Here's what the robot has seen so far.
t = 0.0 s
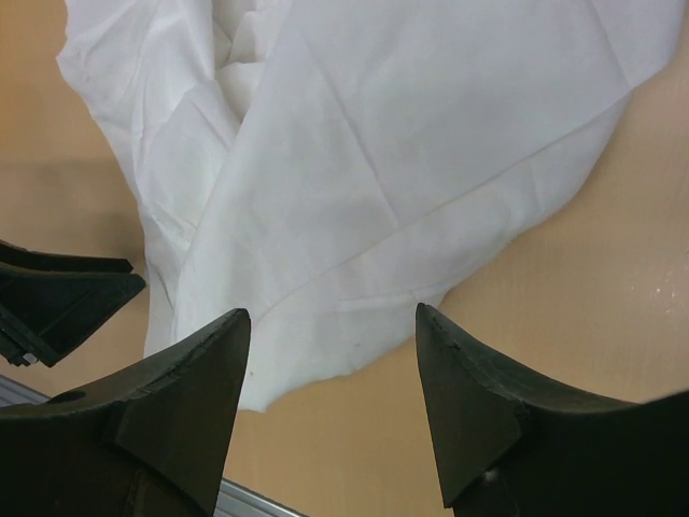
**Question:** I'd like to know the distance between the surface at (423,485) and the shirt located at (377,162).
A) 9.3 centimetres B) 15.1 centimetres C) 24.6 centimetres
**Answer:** C) 24.6 centimetres

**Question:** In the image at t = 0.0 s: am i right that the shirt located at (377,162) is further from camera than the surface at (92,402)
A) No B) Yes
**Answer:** B) Yes

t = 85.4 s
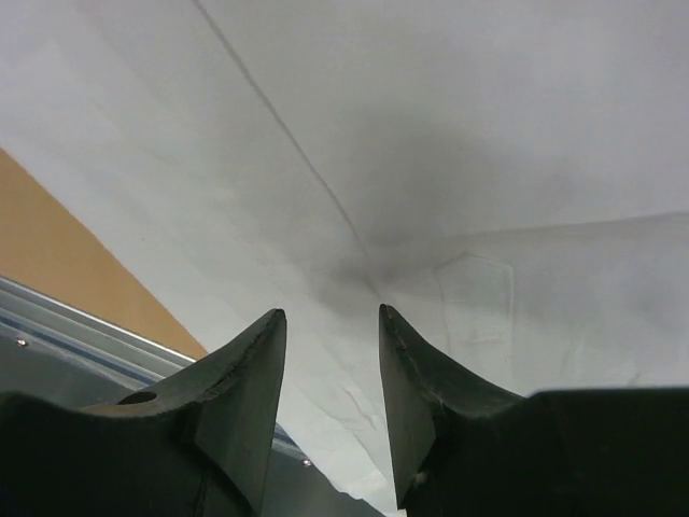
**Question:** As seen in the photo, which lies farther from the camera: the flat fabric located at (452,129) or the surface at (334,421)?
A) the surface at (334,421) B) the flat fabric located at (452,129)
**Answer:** A) the surface at (334,421)

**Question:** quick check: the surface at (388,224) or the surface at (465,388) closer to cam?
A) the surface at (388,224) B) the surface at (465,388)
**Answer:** B) the surface at (465,388)

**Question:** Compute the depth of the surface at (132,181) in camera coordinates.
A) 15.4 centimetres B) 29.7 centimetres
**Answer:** A) 15.4 centimetres

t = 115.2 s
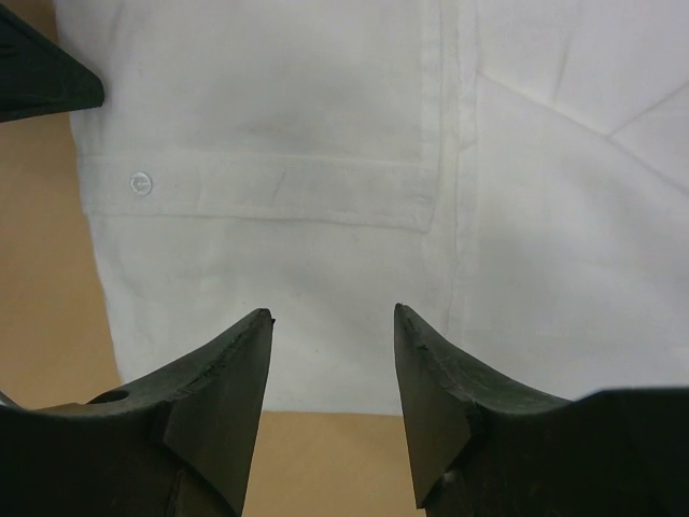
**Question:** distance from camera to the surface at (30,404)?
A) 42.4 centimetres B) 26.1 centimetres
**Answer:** B) 26.1 centimetres

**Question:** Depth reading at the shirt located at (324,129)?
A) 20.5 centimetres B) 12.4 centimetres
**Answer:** A) 20.5 centimetres

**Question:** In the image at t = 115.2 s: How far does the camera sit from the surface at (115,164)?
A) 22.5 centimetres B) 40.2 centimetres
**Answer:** A) 22.5 centimetres

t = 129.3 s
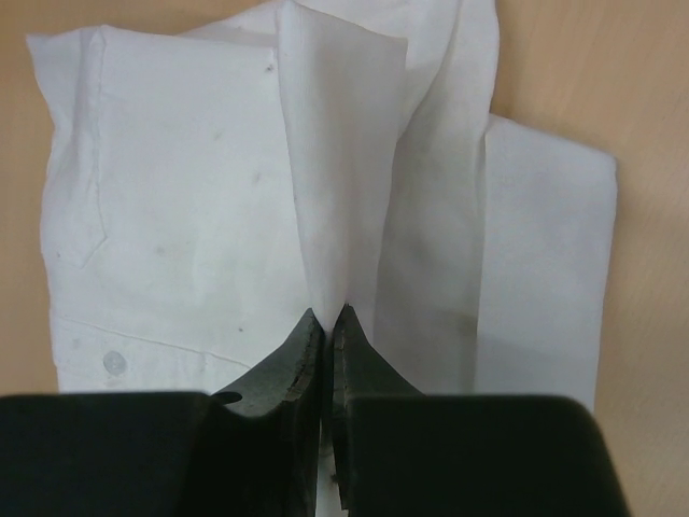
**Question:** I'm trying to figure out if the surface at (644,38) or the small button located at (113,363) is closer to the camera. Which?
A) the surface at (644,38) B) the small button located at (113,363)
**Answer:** A) the surface at (644,38)

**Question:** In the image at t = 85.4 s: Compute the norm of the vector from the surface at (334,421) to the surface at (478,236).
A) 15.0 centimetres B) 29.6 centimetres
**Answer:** A) 15.0 centimetres

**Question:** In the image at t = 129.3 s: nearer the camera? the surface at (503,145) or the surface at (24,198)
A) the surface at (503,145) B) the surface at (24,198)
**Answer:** A) the surface at (503,145)

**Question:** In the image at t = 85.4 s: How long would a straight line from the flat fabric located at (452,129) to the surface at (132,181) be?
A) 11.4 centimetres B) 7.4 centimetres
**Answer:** A) 11.4 centimetres

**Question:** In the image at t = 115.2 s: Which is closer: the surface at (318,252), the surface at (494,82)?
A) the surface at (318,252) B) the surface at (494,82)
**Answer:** B) the surface at (494,82)

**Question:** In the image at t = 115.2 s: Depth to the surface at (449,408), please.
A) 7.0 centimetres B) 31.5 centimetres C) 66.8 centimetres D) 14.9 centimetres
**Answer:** A) 7.0 centimetres

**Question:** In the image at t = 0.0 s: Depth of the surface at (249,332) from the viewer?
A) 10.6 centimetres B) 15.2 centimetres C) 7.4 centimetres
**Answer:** B) 15.2 centimetres

